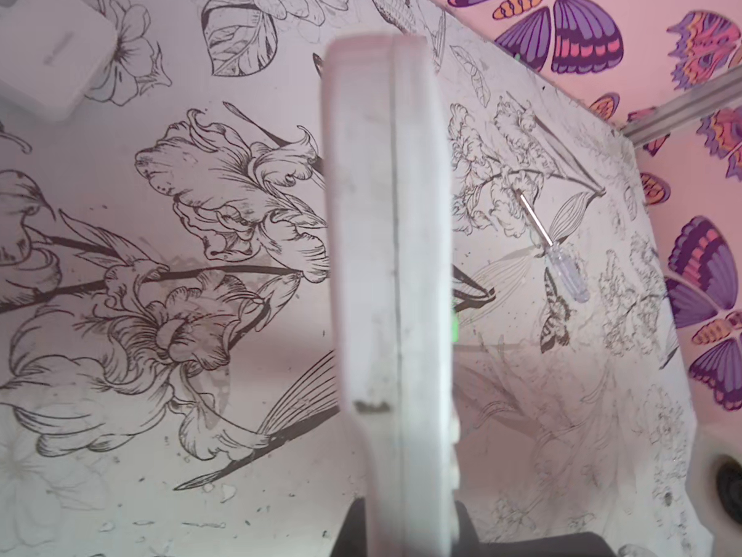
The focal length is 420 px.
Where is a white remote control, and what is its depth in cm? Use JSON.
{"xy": [388, 312], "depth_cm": 5.9}
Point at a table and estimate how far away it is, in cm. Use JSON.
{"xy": [30, 504], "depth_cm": 15.8}
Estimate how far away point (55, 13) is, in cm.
18.4
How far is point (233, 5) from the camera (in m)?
0.27
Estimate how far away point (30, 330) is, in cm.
16.9
